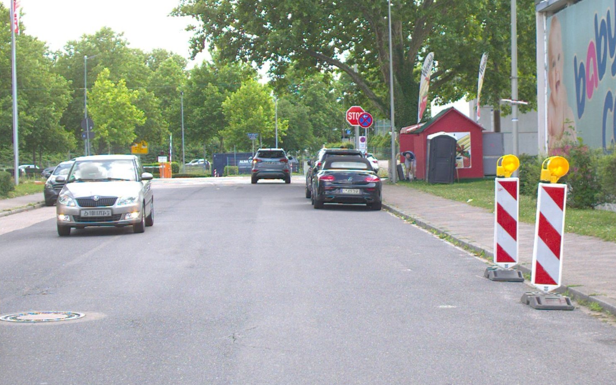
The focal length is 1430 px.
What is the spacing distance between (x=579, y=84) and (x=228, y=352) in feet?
137

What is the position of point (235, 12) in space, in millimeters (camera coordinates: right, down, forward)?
(-3446, -8475, 68026)

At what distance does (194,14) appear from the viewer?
225ft

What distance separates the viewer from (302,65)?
71388 millimetres

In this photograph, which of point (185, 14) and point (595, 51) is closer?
point (595, 51)

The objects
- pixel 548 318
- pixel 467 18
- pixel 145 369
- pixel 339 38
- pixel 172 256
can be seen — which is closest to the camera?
pixel 145 369

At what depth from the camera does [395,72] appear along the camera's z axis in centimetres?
6563

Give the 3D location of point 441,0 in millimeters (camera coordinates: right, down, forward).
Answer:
(6352, -9080, 68187)

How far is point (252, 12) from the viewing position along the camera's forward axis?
2558 inches

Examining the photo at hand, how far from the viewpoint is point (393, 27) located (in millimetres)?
64710

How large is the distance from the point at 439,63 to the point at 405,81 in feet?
10.5

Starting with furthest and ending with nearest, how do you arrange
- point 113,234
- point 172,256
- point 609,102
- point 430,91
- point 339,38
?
point 339,38 → point 430,91 → point 609,102 → point 113,234 → point 172,256

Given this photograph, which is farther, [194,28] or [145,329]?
[194,28]

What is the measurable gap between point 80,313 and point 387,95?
2162 inches

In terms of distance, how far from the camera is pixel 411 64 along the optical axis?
6685cm

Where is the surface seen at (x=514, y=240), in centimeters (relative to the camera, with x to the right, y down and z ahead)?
(254, 59, 1763)

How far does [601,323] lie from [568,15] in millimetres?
40620

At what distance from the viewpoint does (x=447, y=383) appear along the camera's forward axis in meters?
9.51

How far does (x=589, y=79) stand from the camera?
49.3 metres

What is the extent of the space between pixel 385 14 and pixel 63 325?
52.0 m

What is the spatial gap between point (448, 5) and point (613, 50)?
78.3ft

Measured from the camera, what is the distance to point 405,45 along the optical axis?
6683 cm

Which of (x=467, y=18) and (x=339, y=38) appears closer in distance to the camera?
(x=467, y=18)
